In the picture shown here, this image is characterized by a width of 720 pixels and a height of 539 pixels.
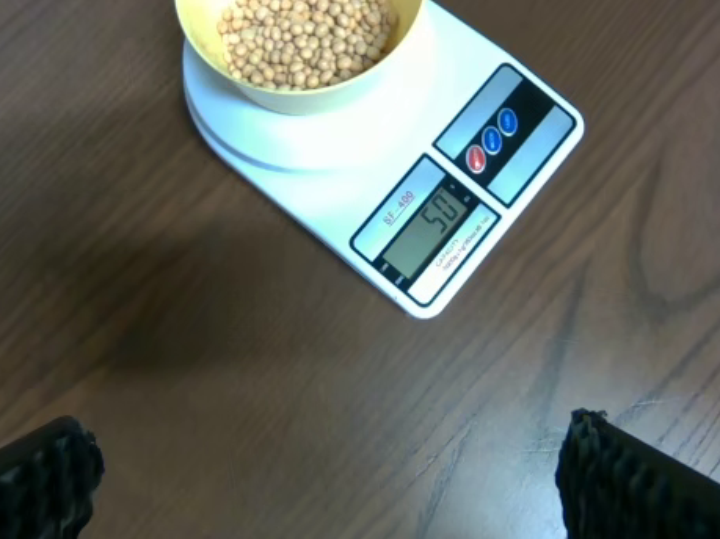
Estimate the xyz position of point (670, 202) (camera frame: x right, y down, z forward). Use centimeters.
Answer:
(17.8, -3.8, 30.2)

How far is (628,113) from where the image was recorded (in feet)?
1.03

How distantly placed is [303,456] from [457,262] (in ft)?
0.44

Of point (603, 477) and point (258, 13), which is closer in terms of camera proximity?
point (603, 477)

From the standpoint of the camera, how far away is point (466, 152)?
28.6cm

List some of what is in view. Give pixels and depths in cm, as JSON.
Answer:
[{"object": "grey display", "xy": [436, 229], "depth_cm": 27.9}]

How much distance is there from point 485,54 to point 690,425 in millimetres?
231

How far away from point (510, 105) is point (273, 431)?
0.22 m

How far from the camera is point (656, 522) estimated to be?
0.08m

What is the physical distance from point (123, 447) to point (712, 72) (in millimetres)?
409

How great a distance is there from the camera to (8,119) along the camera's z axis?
311mm

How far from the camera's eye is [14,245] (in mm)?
294

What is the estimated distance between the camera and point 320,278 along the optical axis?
0.955 feet

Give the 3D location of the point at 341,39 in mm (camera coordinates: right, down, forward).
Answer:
(-10, -120, 264)

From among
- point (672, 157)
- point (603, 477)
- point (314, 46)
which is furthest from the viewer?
point (672, 157)

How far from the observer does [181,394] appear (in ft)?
0.91

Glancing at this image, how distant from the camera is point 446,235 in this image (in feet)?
0.92

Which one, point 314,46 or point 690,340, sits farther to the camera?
point 690,340
